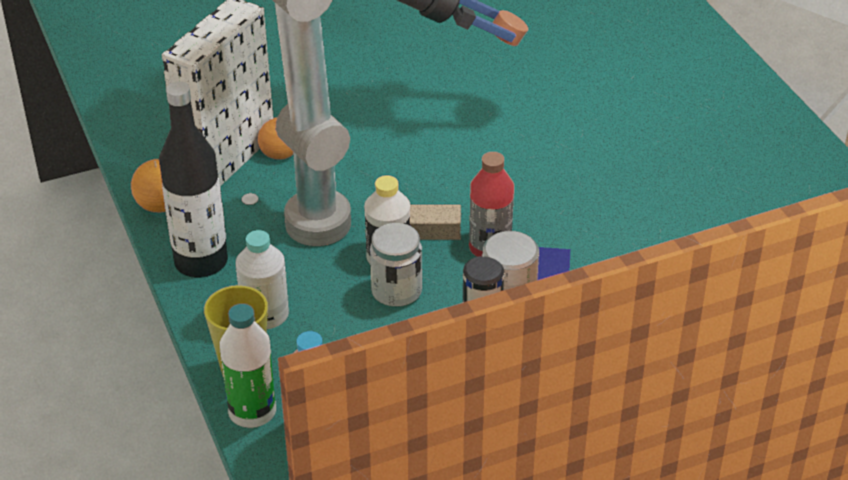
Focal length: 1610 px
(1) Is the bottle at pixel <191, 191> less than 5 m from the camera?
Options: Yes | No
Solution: Yes
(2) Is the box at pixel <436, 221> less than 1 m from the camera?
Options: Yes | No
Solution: No
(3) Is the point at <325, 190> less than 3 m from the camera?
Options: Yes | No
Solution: Yes
